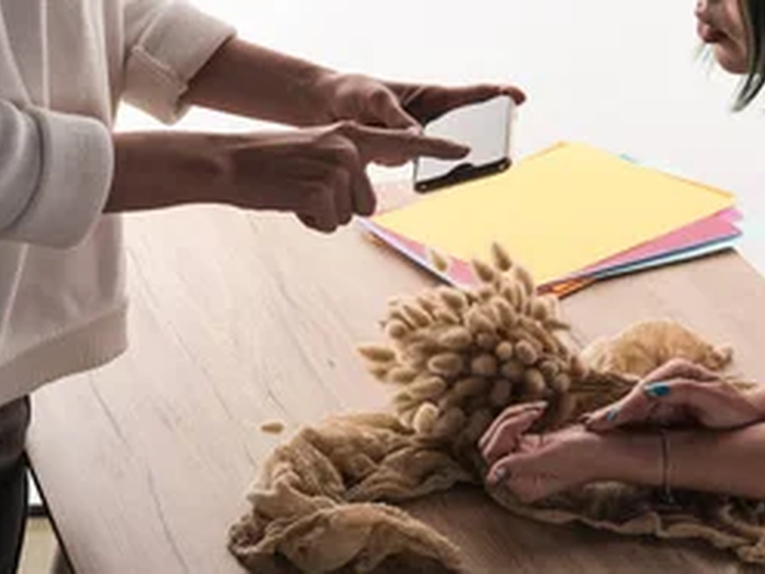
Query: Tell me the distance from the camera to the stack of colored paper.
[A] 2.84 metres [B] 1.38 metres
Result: A
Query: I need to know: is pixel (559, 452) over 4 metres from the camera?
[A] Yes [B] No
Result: B
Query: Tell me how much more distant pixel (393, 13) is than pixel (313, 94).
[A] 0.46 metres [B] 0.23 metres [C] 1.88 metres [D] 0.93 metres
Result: D
